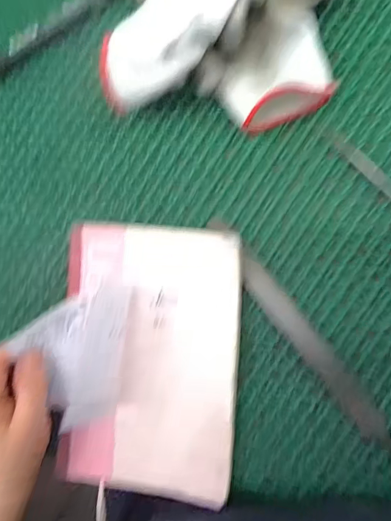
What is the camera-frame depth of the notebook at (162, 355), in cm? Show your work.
Edge pixels: (158, 227), (146, 494)
Real span across the line of sight: about 21.9 cm
Apparent span = sqrt((158 - 146)^2 + (494 - 227)^2) = 267 px
Focal length: about 380 px
Distance = focal length * real span / apparent span = 380 * 21.9 / 267 = 31.2 cm
